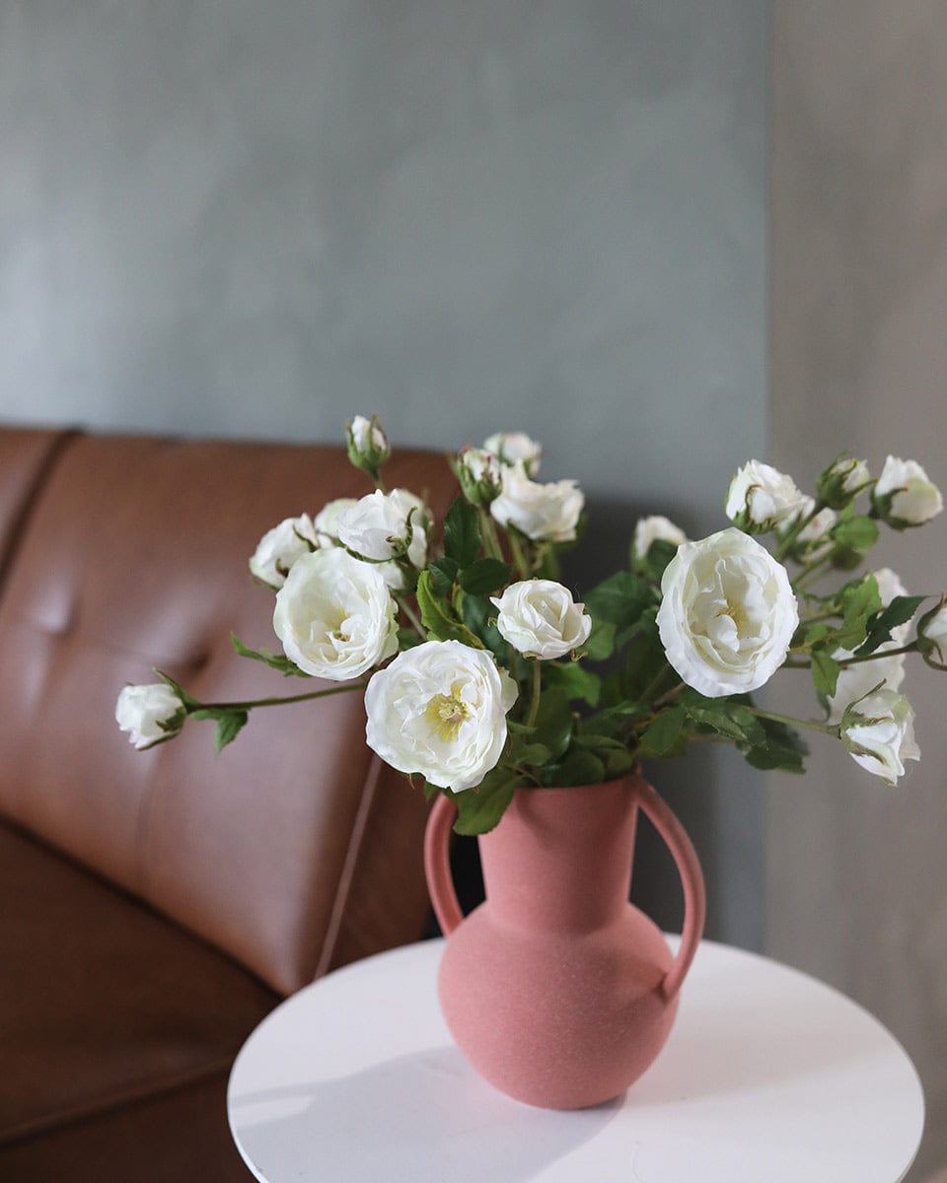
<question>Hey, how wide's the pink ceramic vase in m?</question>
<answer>0.16 m.</answer>
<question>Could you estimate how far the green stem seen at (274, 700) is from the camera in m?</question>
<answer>1.20 m.</answer>
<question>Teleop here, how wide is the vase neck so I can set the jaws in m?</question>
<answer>0.10 m.</answer>
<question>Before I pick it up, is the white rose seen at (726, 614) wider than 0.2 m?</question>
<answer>No.</answer>
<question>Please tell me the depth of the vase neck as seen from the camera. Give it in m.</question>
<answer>1.23 m.</answer>
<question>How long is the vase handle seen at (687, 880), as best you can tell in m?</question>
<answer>0.14 m.</answer>
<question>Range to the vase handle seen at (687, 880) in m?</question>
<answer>1.25 m.</answer>
